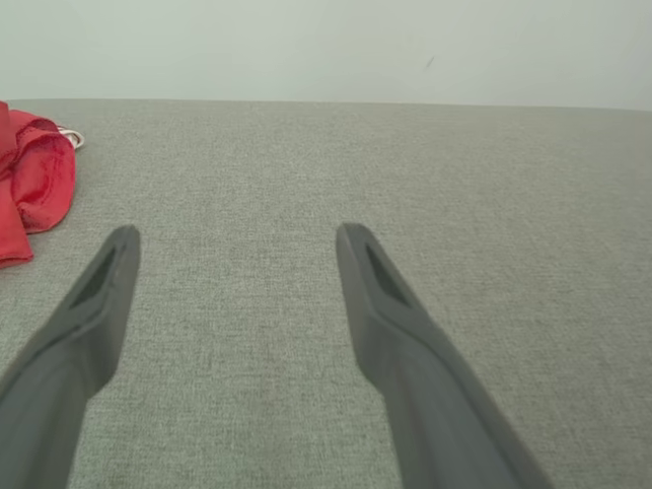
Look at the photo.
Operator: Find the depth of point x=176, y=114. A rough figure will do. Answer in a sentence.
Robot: It's about 418 millimeters away.
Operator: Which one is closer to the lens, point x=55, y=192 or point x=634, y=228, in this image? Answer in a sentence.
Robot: I'd say point x=55, y=192.
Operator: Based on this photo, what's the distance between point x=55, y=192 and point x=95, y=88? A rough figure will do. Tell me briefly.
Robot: Around 381 millimeters.
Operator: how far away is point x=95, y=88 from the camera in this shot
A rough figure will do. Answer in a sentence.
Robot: That's 590 millimeters.
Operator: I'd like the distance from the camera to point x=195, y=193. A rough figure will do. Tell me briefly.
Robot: Estimated at 303 millimeters.
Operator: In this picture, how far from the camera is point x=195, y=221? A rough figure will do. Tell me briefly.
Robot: About 281 millimeters.
